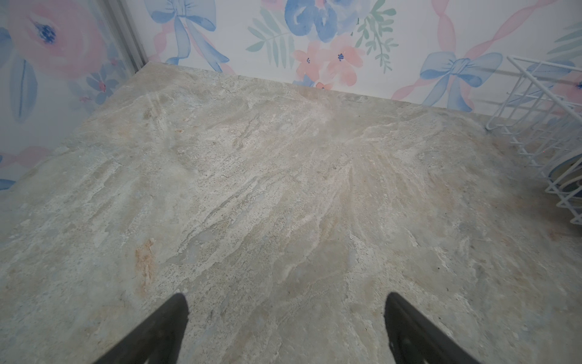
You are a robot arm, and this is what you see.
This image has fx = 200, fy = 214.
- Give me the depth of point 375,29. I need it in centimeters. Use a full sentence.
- The depth of point 375,29 is 38.8 centimeters.
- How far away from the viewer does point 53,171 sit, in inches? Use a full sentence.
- Point 53,171 has a depth from the camera of 10.7 inches.
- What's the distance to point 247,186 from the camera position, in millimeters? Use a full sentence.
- Point 247,186 lies at roughly 286 millimeters from the camera.
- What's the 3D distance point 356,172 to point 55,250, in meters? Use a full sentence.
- A string stretched from point 356,172 to point 55,250 would measure 0.381 meters.
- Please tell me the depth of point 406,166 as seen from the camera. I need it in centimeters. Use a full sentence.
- The camera is separated from point 406,166 by 34.1 centimeters.
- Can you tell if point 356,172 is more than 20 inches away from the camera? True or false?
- false
